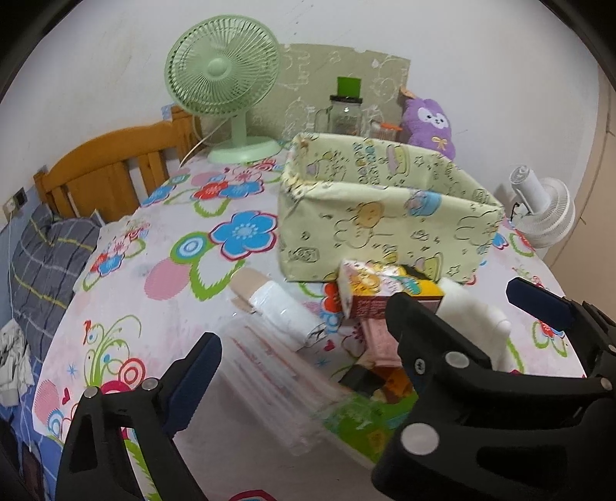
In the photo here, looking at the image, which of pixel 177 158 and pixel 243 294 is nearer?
pixel 243 294

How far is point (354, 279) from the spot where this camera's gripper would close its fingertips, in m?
0.05

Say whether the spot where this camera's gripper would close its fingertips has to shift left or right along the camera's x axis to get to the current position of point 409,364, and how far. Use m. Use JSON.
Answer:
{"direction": "right", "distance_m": 0.034}

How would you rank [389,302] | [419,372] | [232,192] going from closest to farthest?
1. [419,372]
2. [389,302]
3. [232,192]

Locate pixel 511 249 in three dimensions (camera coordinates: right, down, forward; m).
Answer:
(0.327, -0.033, 0.281)

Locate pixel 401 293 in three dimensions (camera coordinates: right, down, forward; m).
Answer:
(0.037, 0.010, 0.092)

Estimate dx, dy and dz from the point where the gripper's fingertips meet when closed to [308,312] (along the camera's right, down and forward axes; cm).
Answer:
(-0.2, -0.2, 4.8)

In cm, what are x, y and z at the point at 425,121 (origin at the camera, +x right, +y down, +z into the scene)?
(28.1, -36.2, 44.8)

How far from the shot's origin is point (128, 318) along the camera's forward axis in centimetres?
17.7

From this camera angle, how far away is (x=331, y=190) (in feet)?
0.48

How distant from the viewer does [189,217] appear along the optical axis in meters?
0.30

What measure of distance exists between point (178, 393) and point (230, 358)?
0.330 ft

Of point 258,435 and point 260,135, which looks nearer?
point 258,435

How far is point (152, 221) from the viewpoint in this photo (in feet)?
0.96

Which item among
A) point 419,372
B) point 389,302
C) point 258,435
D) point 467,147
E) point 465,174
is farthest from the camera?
point 467,147

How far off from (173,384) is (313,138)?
27.7 centimetres

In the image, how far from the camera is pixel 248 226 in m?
0.28

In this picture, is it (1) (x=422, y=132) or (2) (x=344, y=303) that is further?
(1) (x=422, y=132)

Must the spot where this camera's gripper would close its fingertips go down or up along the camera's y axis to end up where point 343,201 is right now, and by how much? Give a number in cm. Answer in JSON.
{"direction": "up", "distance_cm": 7.9}

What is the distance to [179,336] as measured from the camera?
17.3 cm

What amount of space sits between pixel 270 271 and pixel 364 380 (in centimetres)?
13.7

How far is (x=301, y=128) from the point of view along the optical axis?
0.56 metres

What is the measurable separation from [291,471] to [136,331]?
17.5cm

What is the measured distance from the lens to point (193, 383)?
0.08 m

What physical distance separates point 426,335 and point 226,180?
409mm

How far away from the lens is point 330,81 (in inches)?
18.51

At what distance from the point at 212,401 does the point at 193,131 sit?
2.116 ft
